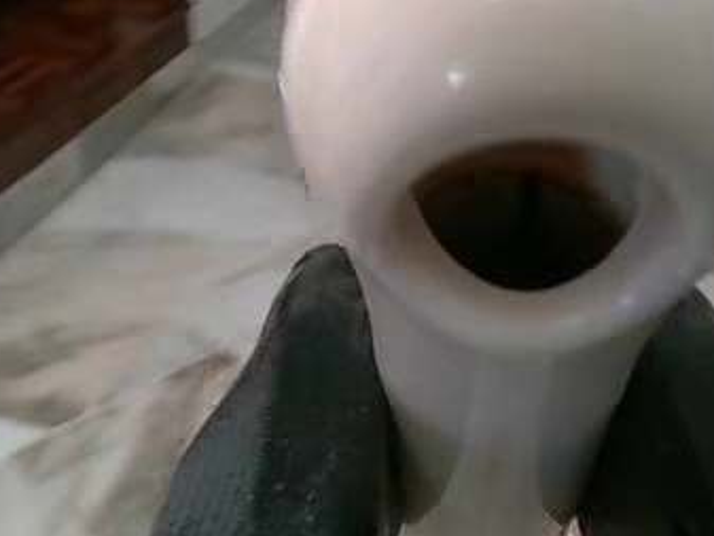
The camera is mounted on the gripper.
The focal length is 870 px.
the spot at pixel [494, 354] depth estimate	2.4 in.
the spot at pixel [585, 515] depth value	3.3 in.
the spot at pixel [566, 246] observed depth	2.5 in.
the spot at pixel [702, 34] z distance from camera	2.1 in.
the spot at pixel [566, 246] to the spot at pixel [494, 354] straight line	0.4 in.
